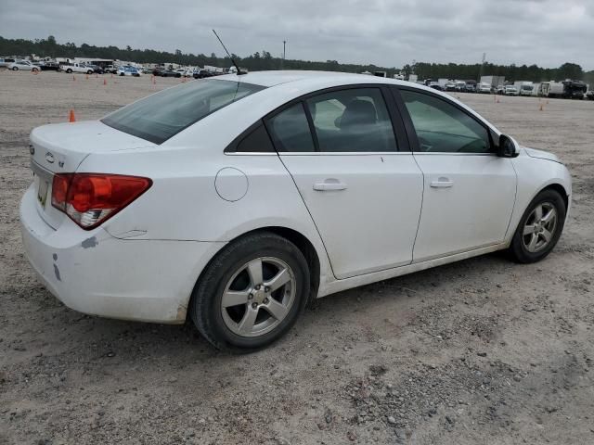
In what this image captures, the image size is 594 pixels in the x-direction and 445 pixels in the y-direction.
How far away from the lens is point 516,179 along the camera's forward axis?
430cm

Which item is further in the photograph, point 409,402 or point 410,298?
point 410,298

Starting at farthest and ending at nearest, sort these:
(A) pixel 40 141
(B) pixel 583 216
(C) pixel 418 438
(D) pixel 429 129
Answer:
(B) pixel 583 216, (D) pixel 429 129, (A) pixel 40 141, (C) pixel 418 438

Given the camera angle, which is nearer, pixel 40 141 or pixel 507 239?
pixel 40 141

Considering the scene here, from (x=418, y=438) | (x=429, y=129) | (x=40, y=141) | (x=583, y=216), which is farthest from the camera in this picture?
(x=583, y=216)

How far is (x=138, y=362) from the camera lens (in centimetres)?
303

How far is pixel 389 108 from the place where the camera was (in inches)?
144

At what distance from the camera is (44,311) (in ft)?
11.7

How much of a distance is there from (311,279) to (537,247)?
102 inches

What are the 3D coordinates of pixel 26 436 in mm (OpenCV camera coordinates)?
(-1251, 989, 2400)

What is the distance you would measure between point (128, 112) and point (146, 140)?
0.84m

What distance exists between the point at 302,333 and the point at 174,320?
95 centimetres

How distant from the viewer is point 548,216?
4.77 metres

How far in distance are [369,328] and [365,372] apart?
1.78 ft

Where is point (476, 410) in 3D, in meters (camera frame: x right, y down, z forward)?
(0.95, 0.99, 2.74)

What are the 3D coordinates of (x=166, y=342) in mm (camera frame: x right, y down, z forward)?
(-820, 756, 3266)

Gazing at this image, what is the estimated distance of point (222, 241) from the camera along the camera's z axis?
279 cm

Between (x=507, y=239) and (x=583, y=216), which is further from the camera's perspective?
(x=583, y=216)

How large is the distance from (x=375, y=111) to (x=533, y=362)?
6.29 ft

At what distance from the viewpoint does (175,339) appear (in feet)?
10.8

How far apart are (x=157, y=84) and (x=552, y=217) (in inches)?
1753

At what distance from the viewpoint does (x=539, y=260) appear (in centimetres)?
490

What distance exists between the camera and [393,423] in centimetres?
261
